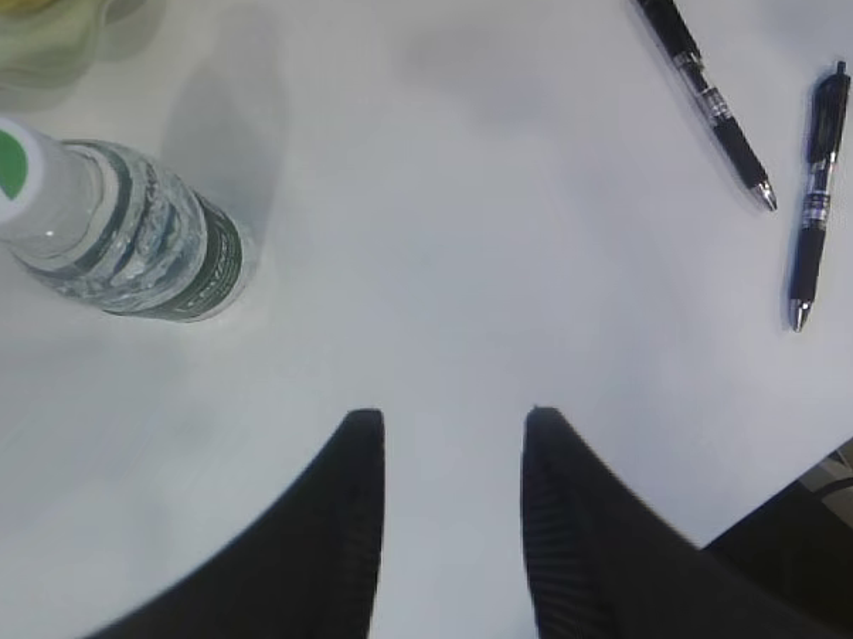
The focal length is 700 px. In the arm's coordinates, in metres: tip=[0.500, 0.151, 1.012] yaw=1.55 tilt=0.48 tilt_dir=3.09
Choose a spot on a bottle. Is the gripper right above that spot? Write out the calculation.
Bottle: at (121, 235)
Going straight down, the gripper lands at: (438, 390)
Error right in the picture ≈ -0.109 m
Error up in the picture ≈ 0.058 m
Picture right, in the arm's axes = (cos(yaw), sin(yaw)) = (cos(1.55), sin(1.55)) = (0.021, 1.000)
Picture up, in the arm's axes = (-sin(yaw), cos(yaw)) = (-1.000, 0.021)
Move = error right * picture right + error up * picture up = -0.109 * (0.021, 1.000) + 0.058 * (-1.000, 0.021) = (-0.060, -0.108) m
Target = tip + move = (0.500, 0.151) + (-0.060, -0.108) = (0.440, 0.043) m
Distance to move = sqrt((-0.060)^2 + (-0.108)^2) = 0.124 m
Lined up (within 0.02 m)? 0.124 >= 0.02, so no
